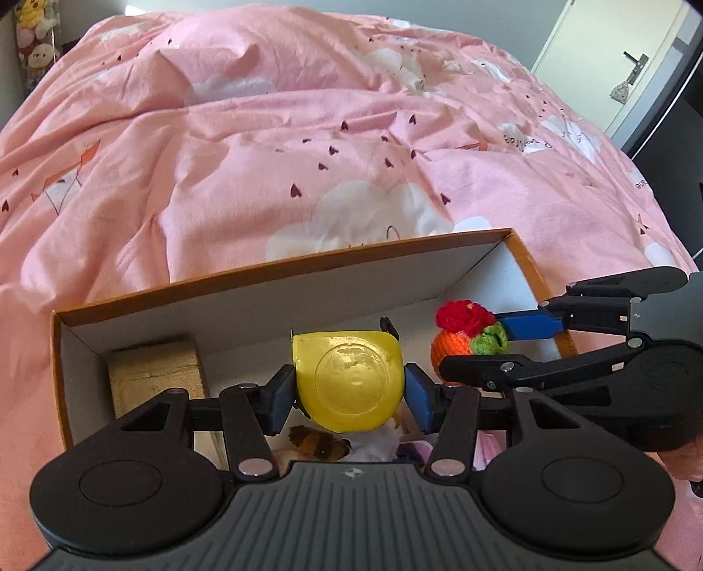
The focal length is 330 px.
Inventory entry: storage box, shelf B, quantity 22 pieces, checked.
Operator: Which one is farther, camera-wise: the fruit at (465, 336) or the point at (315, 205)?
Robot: My answer is the point at (315, 205).
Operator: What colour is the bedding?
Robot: Mostly pink
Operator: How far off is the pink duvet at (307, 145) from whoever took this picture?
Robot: It's about 0.339 meters away.
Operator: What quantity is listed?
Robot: 22 pieces
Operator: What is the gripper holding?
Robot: A yellow object with a round face
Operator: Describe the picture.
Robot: A black gripper holds a yellow object over an open box of small items on a pink patterned duvet, with a door in the background.
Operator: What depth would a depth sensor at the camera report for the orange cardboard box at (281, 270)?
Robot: Its depth is about 0.160 meters.
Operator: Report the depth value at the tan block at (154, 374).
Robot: Roughly 0.160 meters from the viewpoint.
